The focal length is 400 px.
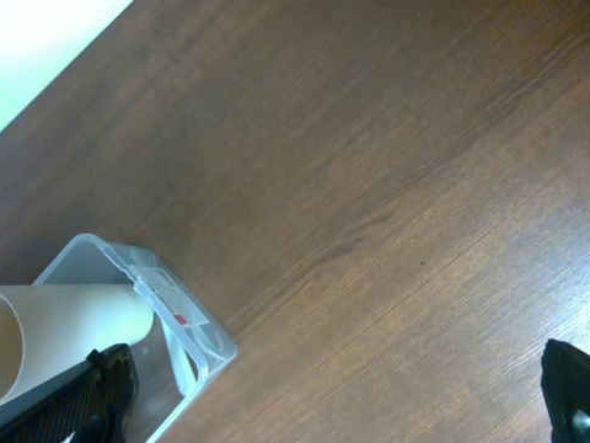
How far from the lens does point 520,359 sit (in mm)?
359

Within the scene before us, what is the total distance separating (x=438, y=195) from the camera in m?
0.396

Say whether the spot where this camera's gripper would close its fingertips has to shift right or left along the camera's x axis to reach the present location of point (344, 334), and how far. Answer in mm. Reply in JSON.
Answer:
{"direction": "right", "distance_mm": 44}

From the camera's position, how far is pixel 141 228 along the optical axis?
0.485 metres

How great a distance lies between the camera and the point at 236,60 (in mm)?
474

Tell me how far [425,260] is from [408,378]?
0.118 m

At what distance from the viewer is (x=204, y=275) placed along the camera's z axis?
1.498 feet

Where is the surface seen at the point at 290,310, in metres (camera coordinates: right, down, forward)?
(-0.004, 0.094, 0.425)

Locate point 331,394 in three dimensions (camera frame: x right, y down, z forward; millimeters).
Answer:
(38, 176, 405)

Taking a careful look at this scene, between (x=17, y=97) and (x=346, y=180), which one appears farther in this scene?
(x=17, y=97)

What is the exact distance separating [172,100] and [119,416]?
0.454 meters

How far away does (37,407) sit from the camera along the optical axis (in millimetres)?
69

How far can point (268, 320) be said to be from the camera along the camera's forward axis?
43.1 cm

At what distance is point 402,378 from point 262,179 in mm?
255

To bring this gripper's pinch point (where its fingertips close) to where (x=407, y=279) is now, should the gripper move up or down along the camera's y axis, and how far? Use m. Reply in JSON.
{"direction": "down", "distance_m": 0.025}

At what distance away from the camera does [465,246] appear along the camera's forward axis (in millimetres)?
383

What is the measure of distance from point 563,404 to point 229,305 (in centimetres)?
38.9

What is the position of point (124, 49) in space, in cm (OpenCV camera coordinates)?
(-21.3, -21.6, 51.8)

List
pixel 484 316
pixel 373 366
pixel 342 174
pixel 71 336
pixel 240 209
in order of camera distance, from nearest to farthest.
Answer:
pixel 71 336 < pixel 484 316 < pixel 373 366 < pixel 342 174 < pixel 240 209

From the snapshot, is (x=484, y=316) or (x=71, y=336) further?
(x=484, y=316)

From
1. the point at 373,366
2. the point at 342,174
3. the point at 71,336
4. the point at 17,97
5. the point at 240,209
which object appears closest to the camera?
the point at 71,336

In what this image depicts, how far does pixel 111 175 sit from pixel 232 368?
27.4 centimetres

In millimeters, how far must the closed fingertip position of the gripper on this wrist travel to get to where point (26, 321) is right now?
292

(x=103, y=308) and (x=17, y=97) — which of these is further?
(x=17, y=97)

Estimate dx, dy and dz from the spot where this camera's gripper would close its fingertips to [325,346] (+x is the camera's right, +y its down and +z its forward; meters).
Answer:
(0.024, 0.095, 0.317)

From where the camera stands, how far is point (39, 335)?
1.007 feet

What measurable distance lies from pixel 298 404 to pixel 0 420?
0.385m
